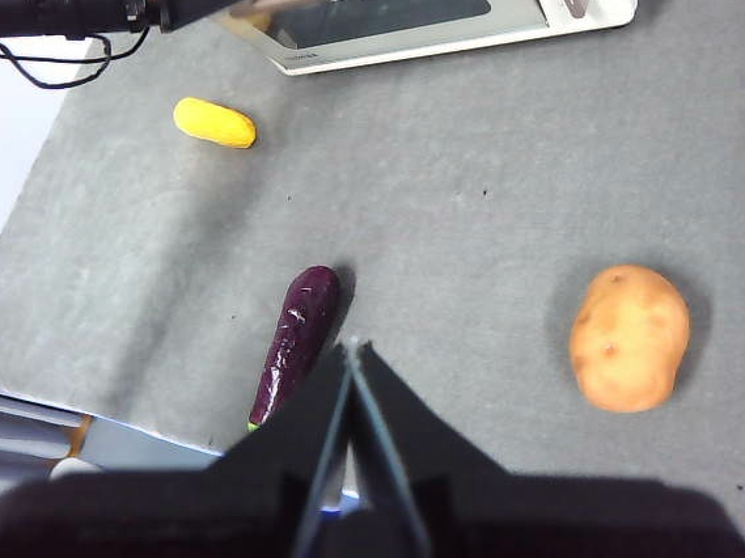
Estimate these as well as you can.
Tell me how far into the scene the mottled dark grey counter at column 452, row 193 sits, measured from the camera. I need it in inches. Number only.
20

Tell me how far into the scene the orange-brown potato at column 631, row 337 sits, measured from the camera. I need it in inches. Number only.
14

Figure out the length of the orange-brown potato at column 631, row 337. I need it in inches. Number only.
4

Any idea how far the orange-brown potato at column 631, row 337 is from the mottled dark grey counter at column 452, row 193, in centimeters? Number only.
21

